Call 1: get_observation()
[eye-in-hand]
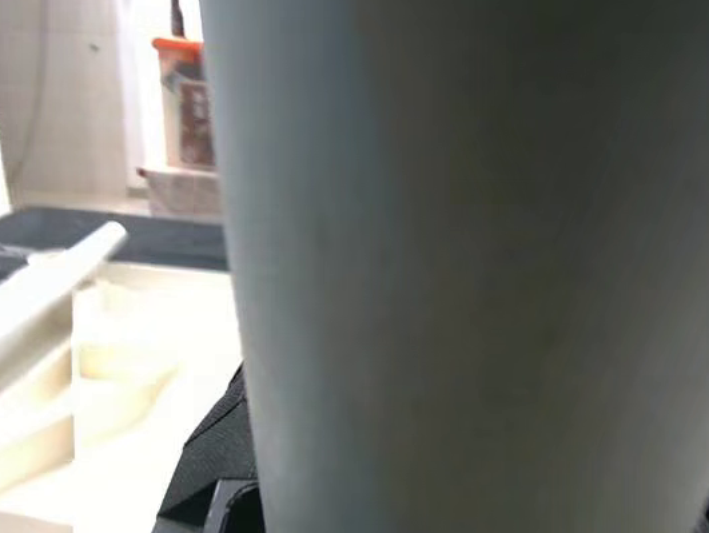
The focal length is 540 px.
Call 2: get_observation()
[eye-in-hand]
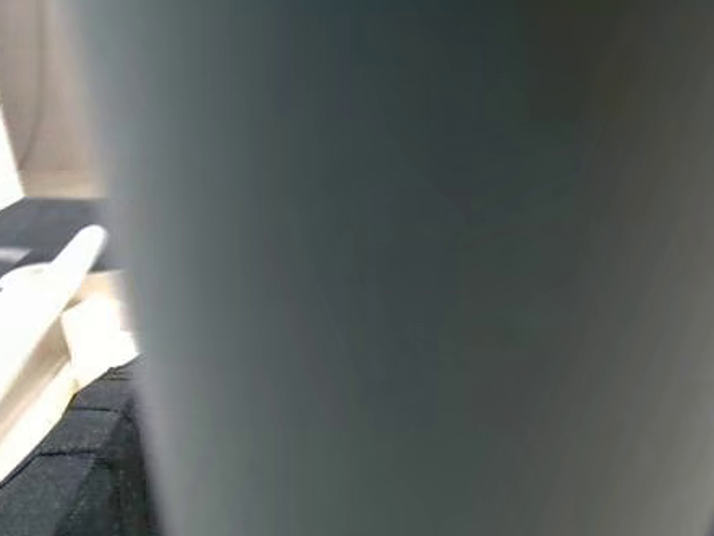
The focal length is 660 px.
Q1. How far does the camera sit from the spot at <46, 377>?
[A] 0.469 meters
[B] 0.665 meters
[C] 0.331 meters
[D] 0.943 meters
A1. [A] 0.469 meters

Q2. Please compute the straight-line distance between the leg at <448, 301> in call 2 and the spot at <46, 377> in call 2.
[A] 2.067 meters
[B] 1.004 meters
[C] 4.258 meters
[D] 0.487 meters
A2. [D] 0.487 meters

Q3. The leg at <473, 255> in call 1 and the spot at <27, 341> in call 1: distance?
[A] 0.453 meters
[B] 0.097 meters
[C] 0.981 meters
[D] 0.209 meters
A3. [A] 0.453 meters

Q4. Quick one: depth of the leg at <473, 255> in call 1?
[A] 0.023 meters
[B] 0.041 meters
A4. [B] 0.041 meters

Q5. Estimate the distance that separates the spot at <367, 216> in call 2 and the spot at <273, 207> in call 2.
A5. 0.006 meters

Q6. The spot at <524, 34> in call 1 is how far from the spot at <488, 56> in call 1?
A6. 0.003 meters

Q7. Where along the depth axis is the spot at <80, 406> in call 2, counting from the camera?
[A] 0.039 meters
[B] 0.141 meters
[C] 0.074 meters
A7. [C] 0.074 meters

